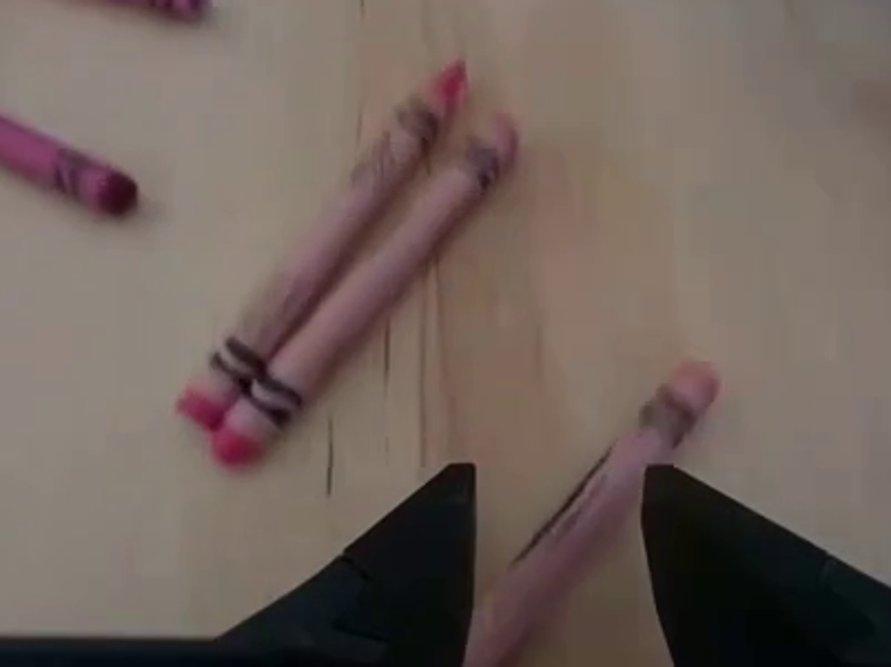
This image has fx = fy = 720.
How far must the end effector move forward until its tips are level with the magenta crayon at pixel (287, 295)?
The magenta crayon at pixel (287, 295) lies ahead of the gripper tips, along the gripper axis, by 3.2 centimeters.

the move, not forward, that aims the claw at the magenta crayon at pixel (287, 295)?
To center the magenta crayon at pixel (287, 295) on the tool axis, the gripper moves 5.0 centimeters to the left and 2.4 centimeters up.

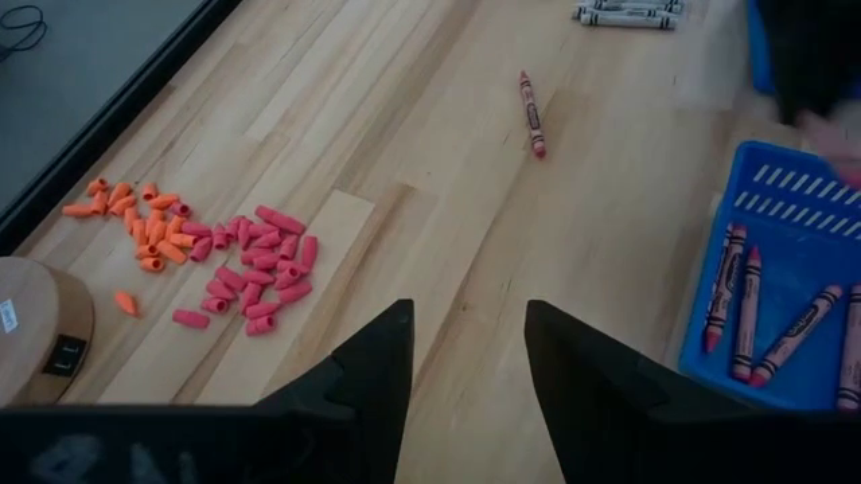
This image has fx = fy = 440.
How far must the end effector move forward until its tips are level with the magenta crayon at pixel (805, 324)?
The magenta crayon at pixel (805, 324) lies ahead of the gripper tips, along the gripper axis, by 13.3 centimeters.

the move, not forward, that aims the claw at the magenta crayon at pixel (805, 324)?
To center the magenta crayon at pixel (805, 324) on the tool axis, the gripper moves 21.4 centimeters to the right and 7.8 centimeters down.

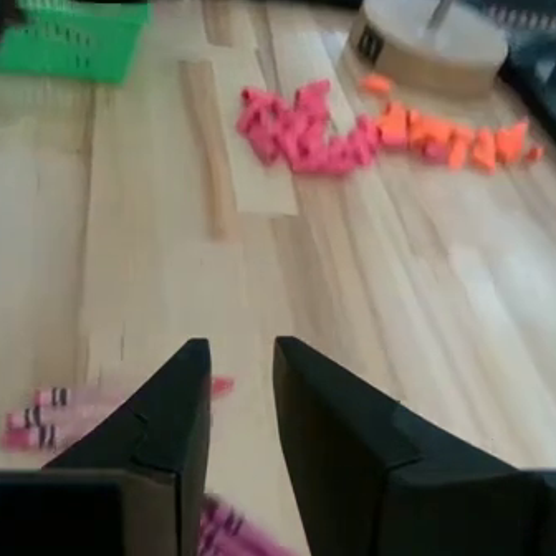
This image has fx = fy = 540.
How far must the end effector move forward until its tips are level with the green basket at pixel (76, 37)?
The green basket lies ahead of the gripper tips, along the gripper axis, by 31.1 centimeters.

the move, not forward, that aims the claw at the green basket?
To center the green basket on the tool axis, the gripper moves 9.6 centimeters to the left and 7.3 centimeters up.

